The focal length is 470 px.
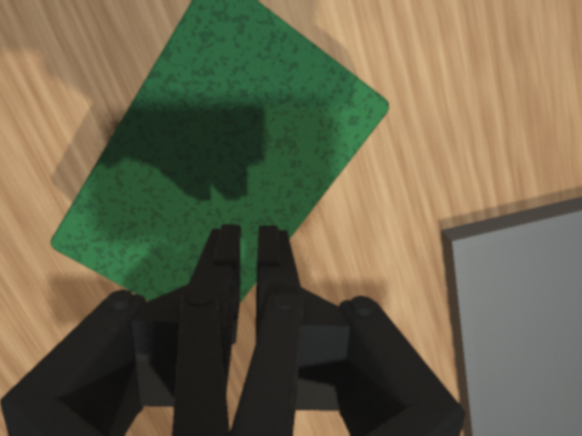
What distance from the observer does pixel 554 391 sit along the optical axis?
25.7cm

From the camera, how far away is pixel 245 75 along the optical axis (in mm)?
152

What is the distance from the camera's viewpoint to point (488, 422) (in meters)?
0.26

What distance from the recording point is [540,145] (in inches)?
8.21

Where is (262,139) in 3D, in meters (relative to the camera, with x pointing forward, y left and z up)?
(0.160, 0.010, 0.026)

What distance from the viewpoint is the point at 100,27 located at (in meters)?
0.17

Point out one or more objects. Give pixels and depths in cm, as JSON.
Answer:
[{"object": "sponge", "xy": [217, 148], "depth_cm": 15.9}]

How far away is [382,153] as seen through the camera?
0.666ft

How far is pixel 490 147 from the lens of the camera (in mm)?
207

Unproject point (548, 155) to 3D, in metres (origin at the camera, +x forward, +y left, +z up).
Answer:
(0.211, -0.111, 0.027)

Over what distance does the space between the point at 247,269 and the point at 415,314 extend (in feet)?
0.33

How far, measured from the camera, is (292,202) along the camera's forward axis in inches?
6.66

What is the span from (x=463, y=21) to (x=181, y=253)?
0.14 metres

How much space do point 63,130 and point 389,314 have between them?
0.552 feet
